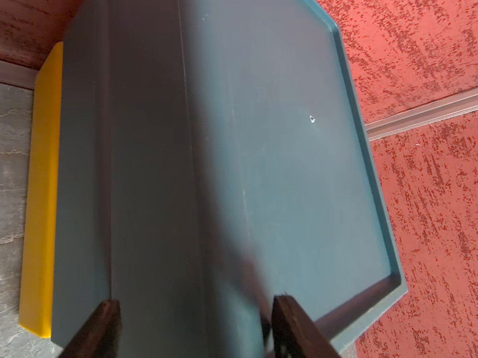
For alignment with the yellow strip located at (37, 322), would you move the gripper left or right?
left

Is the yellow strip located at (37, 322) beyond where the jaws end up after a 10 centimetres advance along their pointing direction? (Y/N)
N

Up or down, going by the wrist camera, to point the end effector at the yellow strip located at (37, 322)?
down

